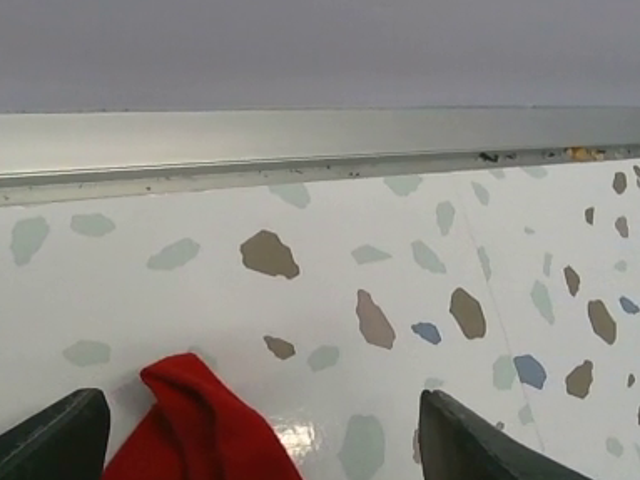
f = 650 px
### Locate the metal rail with one point. Don't guess: give "n/a" if it isn't shown.
(253, 156)

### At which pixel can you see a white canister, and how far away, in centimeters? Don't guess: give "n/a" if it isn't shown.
n/a

### Is it more than 50 cm from the camera to the spot at (256, 34)?
No

### Estimate depth: the spot at (303, 194).
21.5 cm

